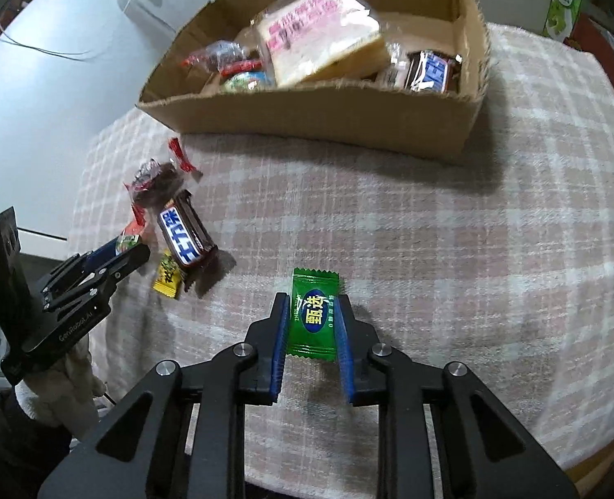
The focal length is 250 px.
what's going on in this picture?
a gripper is reaching toward a small wrapped packet on a checked tablecloth, with other wrapped snacks nearby, an open box of treats at the top and another gripper on the left.
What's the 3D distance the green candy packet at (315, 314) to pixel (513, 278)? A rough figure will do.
About 11 centimetres.
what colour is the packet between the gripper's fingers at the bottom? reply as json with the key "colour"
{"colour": "green"}
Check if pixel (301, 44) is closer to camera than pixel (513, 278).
No.
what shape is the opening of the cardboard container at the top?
it looks rectangular.
